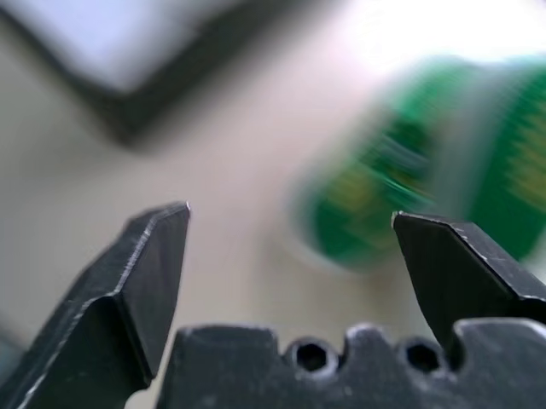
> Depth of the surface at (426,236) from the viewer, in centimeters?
about 8.5 cm
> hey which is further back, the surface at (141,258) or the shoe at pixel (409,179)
the shoe at pixel (409,179)
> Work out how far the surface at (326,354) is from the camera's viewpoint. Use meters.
about 0.053 m
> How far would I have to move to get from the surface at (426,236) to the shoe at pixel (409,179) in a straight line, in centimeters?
about 7.9 cm
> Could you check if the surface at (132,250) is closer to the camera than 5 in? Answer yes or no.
yes
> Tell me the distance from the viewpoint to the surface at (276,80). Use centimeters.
about 20.7 cm
